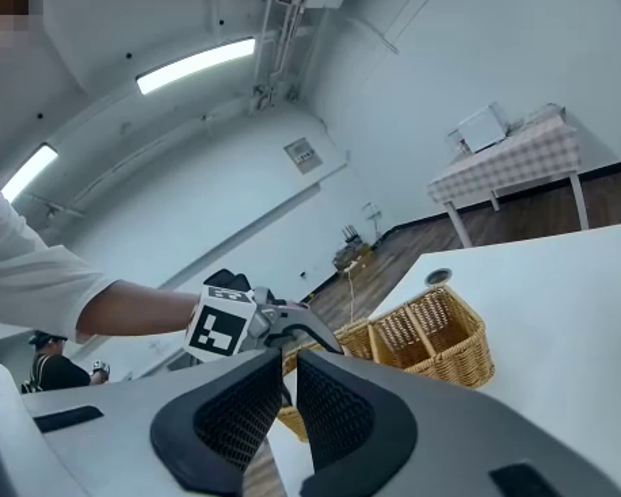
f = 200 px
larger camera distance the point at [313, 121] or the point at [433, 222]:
The point at [313, 121]
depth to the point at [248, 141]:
2.84 m
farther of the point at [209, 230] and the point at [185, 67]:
The point at [209, 230]
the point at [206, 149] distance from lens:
2.59 m
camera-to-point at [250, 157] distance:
2.83 m
